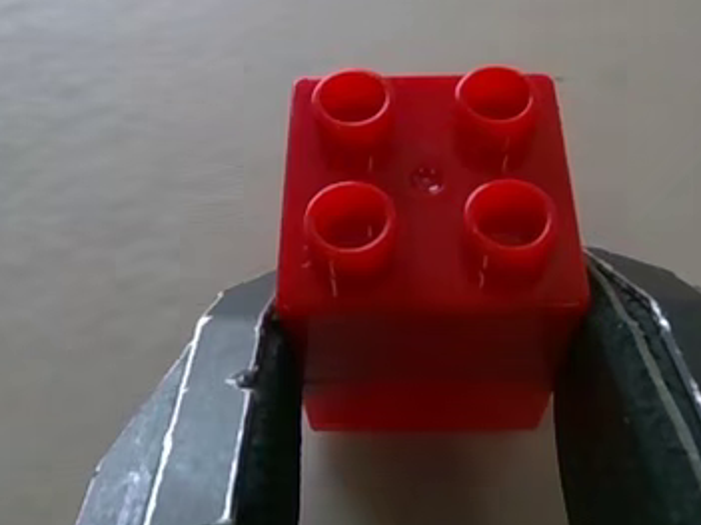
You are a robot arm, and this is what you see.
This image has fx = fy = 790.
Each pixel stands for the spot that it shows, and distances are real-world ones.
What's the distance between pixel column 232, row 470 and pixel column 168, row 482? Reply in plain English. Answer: A straight line from pixel column 232, row 470 to pixel column 168, row 482 would be 0.5 centimetres long.
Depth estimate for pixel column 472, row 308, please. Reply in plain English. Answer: The estimated depth of pixel column 472, row 308 from the camera is 7.8 centimetres.
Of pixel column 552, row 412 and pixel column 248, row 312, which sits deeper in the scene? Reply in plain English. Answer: Comparing how far pixel column 552, row 412 and pixel column 248, row 312 are from the camera, the farther is pixel column 552, row 412.
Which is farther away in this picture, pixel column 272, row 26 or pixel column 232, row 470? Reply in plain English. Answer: Out of pixel column 272, row 26 and pixel column 232, row 470, the one further from the camera is pixel column 272, row 26.
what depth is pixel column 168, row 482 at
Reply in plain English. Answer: Pixel column 168, row 482 lies at roughly 6.3 centimetres from the camera.
